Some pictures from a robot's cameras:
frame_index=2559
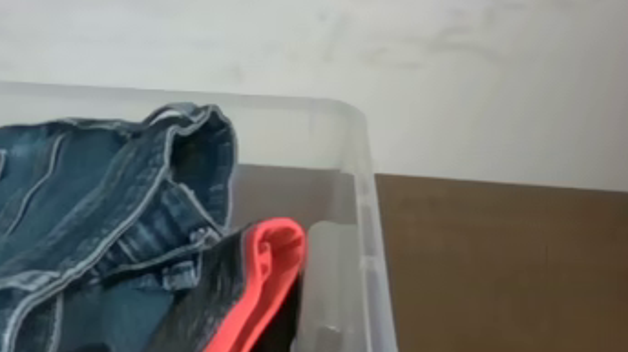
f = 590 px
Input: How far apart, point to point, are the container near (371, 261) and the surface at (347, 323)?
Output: 0.9 in
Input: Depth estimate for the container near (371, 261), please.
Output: 8.4 in
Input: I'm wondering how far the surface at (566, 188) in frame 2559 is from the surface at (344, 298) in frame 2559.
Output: 18.8 in
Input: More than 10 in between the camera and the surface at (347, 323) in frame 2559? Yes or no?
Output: no
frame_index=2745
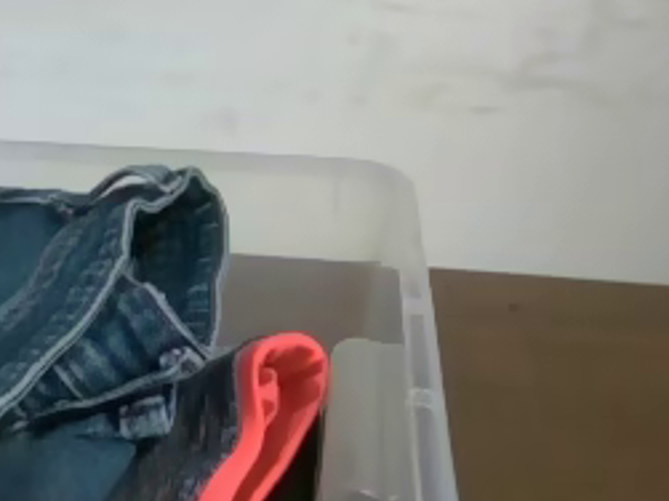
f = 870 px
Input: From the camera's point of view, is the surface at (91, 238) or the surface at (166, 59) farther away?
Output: the surface at (166, 59)
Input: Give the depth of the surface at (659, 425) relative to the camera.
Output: 18.4 in
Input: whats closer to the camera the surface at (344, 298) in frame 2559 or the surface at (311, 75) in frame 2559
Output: the surface at (344, 298) in frame 2559
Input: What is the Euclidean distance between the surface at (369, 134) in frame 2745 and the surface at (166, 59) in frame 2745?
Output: 5.7 in
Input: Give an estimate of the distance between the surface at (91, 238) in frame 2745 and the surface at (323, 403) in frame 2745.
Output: 4.0 in
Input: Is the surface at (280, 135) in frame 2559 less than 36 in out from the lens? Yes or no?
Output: yes
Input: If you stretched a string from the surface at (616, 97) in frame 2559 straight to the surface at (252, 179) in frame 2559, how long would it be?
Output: 15.4 in
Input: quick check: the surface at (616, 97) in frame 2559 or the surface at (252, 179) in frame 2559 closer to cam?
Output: the surface at (252, 179) in frame 2559
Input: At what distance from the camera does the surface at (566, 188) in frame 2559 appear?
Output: 25.1 in
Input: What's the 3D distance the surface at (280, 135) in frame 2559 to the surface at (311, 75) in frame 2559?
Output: 9.0 in
